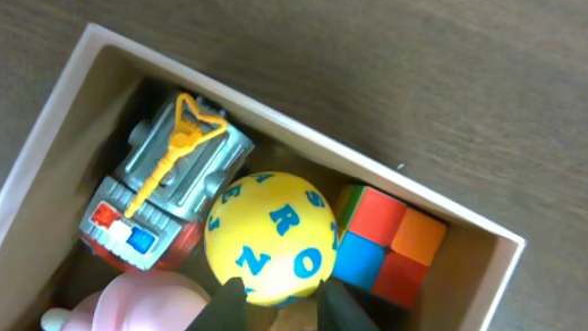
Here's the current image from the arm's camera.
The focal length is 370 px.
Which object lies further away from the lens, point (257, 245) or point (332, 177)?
point (332, 177)

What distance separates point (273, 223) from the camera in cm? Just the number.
16.3

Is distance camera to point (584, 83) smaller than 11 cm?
Nope.

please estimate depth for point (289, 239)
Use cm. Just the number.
16.1

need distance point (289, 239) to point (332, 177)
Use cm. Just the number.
8.8

